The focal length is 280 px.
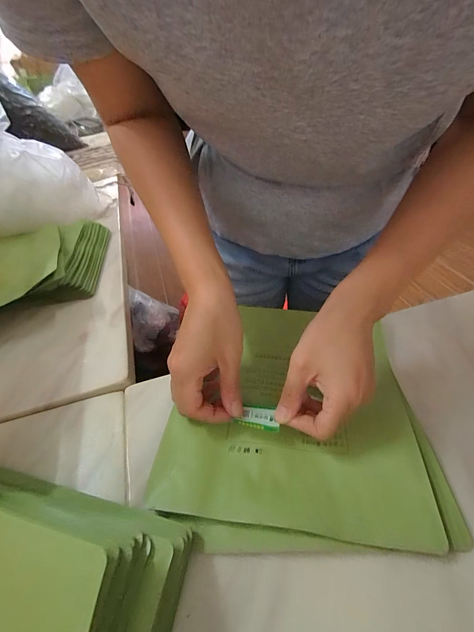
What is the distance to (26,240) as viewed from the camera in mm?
506

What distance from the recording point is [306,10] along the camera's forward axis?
13.4 cm

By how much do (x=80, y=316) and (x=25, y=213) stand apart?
27.0cm

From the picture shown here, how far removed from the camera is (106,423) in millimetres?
293

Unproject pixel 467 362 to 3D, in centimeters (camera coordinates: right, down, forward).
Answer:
(26.6, 5.3, 32.7)

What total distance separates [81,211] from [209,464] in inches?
23.65

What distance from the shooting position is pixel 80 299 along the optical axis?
1.433 feet

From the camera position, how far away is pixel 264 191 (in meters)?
0.322

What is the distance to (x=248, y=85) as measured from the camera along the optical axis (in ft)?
0.588

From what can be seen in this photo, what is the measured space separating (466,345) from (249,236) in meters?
0.302

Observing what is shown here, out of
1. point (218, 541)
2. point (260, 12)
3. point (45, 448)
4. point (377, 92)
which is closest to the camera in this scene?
point (260, 12)

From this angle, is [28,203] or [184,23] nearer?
[184,23]

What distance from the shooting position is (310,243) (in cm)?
35.3

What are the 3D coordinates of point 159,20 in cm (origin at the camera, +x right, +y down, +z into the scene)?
(-4.3, -16.3, 15.7)

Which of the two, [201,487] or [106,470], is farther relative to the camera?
[106,470]

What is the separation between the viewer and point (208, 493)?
0.732 ft

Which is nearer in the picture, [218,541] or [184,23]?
[184,23]

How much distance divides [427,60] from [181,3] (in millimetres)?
134

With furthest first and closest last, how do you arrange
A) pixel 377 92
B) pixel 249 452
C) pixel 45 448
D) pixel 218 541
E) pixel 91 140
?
pixel 91 140 > pixel 45 448 > pixel 249 452 > pixel 218 541 > pixel 377 92

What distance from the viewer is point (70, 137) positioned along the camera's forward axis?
3.718 feet

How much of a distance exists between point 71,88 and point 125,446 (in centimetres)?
173.6

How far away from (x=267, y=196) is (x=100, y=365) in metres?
0.279

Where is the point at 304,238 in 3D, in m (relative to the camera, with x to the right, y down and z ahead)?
(0.082, -0.094, 0.345)
